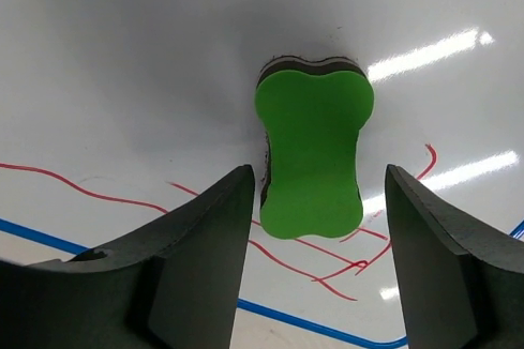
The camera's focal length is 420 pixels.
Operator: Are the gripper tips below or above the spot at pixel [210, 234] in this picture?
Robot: The gripper tips appear above the spot at pixel [210, 234] in the picture.
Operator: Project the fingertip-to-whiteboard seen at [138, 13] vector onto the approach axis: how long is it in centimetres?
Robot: I'd say 3.5 centimetres.
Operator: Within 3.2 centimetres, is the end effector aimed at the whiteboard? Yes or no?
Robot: No.
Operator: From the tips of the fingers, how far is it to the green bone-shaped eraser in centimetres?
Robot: Approximately 1.0 centimetres.
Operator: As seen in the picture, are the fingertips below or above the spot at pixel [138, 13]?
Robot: In the picture, the fingertips are below the spot at pixel [138, 13].
